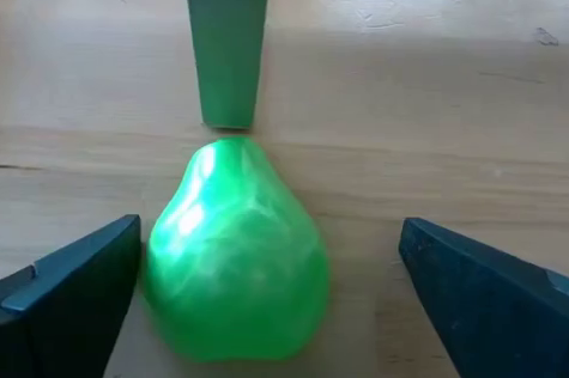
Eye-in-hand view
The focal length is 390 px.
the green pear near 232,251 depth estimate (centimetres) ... 8.2
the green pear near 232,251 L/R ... left
